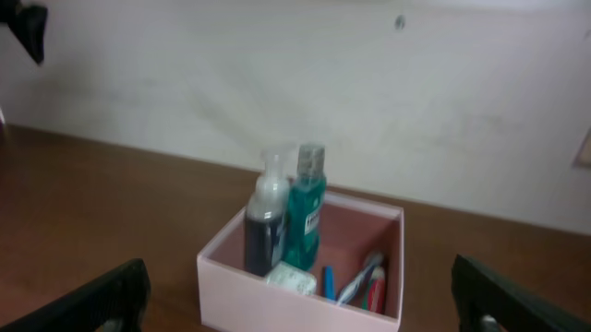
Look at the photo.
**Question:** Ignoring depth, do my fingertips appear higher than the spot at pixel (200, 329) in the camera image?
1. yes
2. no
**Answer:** 1. yes

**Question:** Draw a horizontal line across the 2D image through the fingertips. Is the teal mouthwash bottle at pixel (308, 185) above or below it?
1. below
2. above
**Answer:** 2. above

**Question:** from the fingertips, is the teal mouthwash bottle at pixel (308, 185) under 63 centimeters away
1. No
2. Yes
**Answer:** 2. Yes

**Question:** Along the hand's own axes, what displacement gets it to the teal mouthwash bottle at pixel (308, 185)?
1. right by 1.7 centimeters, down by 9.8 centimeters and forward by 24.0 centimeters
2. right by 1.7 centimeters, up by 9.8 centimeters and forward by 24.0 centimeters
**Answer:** 1. right by 1.7 centimeters, down by 9.8 centimeters and forward by 24.0 centimeters

